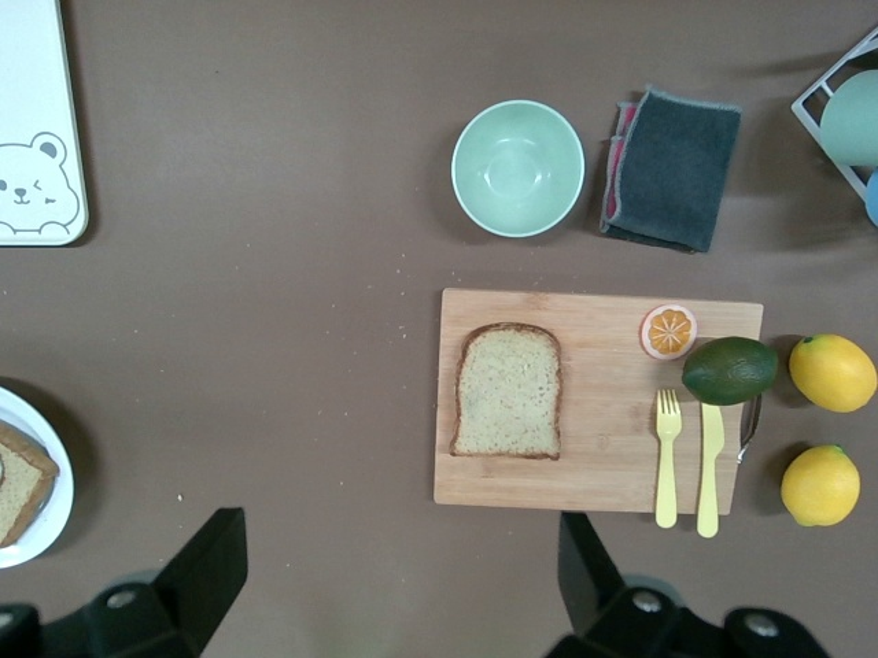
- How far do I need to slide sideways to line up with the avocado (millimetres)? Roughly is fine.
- 281 mm right
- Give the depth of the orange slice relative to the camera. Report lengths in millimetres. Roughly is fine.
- 538 mm
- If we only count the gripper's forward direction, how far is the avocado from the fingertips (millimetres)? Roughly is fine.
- 327 mm
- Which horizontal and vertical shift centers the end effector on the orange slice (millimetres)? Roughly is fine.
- 245 mm right, 19 mm up
